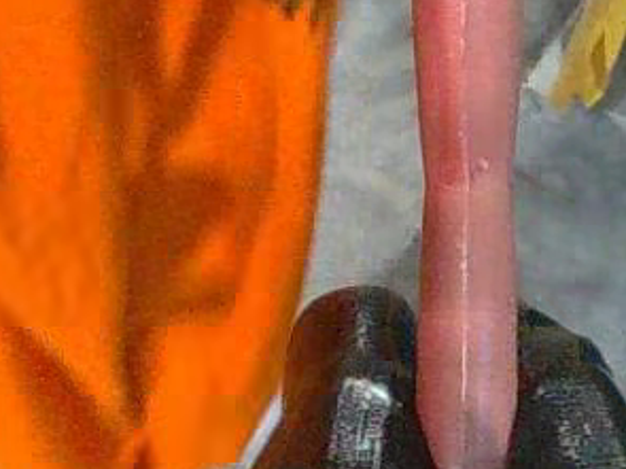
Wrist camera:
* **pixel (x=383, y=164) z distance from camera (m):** 1.063
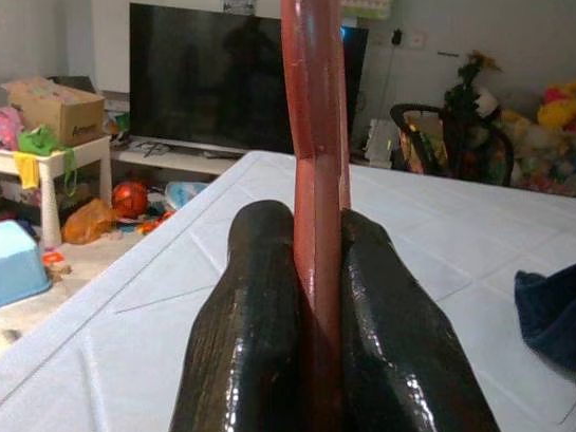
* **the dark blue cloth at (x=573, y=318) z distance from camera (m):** 0.276
